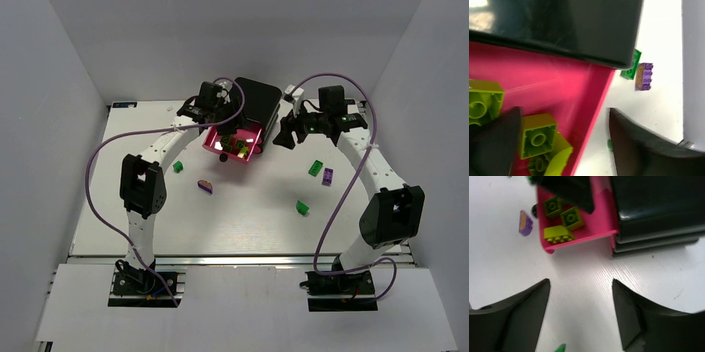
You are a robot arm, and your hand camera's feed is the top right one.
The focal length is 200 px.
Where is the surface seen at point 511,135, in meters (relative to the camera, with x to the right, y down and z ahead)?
(-0.046, 0.029, 0.122)

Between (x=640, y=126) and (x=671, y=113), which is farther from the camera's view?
(x=671, y=113)

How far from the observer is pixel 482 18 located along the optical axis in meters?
0.088

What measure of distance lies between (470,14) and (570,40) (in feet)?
0.179

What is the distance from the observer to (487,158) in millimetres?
86

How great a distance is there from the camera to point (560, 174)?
19.7 cm

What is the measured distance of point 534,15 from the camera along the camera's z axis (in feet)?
0.340

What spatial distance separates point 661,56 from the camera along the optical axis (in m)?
0.529

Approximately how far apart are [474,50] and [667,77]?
0.522 m

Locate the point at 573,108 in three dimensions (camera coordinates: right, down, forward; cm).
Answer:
(-1.4, 2.1, 20.5)

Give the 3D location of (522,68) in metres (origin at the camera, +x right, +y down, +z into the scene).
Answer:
(-0.051, -0.015, 0.159)

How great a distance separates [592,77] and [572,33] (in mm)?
78

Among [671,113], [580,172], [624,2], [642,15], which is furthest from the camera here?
[671,113]

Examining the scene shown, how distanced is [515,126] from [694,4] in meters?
0.624

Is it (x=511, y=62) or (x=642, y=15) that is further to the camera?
(x=642, y=15)

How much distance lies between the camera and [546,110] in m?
0.190

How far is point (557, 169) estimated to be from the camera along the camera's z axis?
7.58 inches

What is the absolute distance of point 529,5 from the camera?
0.331 feet

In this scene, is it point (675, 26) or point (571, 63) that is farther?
point (675, 26)

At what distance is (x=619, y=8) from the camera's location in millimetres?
143

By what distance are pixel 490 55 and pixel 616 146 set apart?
0.104 meters

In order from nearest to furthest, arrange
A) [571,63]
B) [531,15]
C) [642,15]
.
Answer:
[531,15] < [571,63] < [642,15]

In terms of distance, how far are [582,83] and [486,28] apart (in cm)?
11.8
